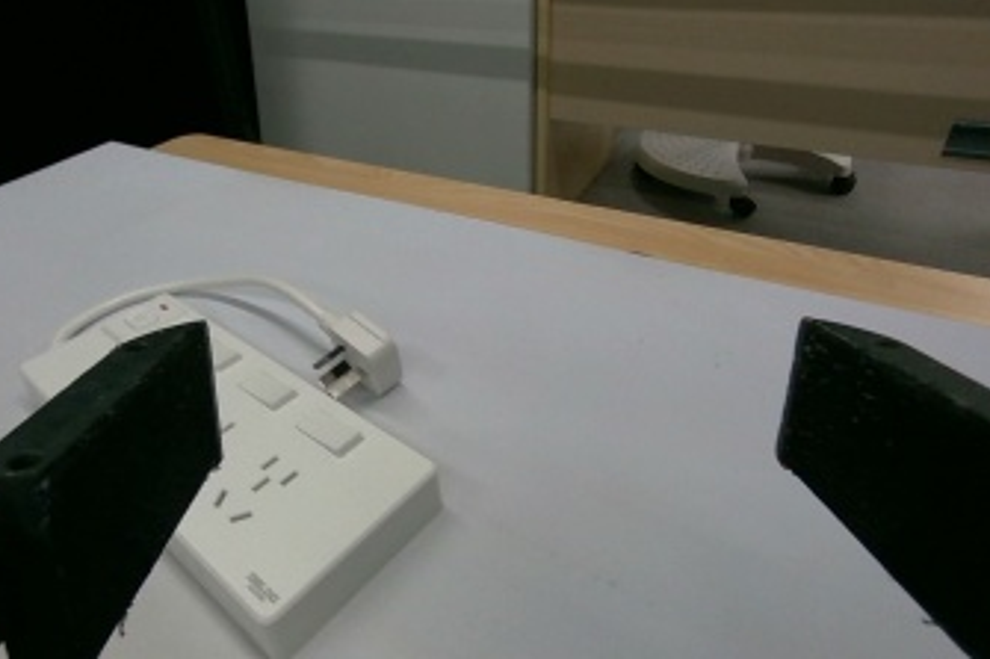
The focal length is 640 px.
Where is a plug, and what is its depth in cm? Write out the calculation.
Position in the image: (362, 359)
Edge pixels: (325, 357), (396, 352)
Size in pixels = sqrt((396 - 325)^2 + (357 - 352)^2) = 71 px
Real size: about 3.6 cm
Distance from the camera = focal length * real size / size in pixels = 640 * 3.6 / 71 = 32.5 cm
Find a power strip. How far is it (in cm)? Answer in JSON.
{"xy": [320, 497], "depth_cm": 24.3}
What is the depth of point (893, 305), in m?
0.389
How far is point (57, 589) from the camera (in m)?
0.061
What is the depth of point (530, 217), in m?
0.523
